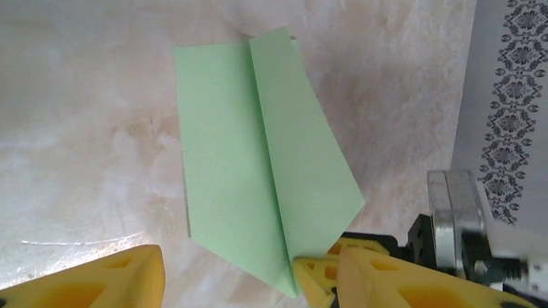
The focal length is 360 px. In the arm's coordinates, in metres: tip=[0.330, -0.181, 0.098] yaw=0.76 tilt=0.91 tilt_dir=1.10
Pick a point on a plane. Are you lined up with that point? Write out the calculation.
Plane: pixel (258, 153)
Spot straight below the gripper: (92, 192)
Offset right in the picture ≈ 0.105 m
Offset up in the picture ≈ -0.003 m
Picture right, in the arm's axes = (cos(yaw), sin(yaw)) = (cos(0.76), sin(0.76)) = (0.725, 0.689)
Picture up, in the arm's axes = (-sin(yaw), cos(yaw)) = (-0.689, 0.725)
Move = offset right * picture right + offset up * picture up = 0.105 * (0.725, 0.689) + (-0.003) * (-0.689, 0.725) = (0.078, 0.070) m
Goal = tip + move = (0.330, -0.181) + (0.078, 0.070) = (0.408, -0.111) m
Length of the move = sqrt(0.078^2 + 0.070^2) = 0.105 m
Lined up (within 0.02 m)? 0.105 >= 0.02, so no
